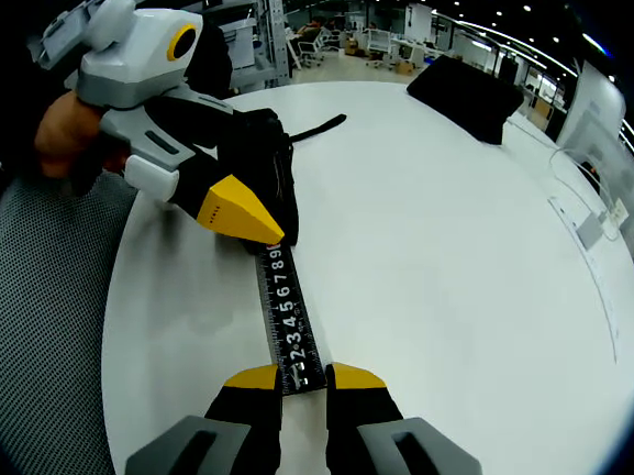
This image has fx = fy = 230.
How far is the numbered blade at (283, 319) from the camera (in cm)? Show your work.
Physical size ≈ 2.1 cm
Edge pixels: (267, 324), (306, 313)
Size in the image = √((306 − 267)² + (324 − 313)²) = 41 px
Depth = focal length × physical size / size in the image = 230 × 2.1 / 41 = 11.8 cm
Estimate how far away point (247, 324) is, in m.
0.141
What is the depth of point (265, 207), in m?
0.140
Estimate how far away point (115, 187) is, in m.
0.227
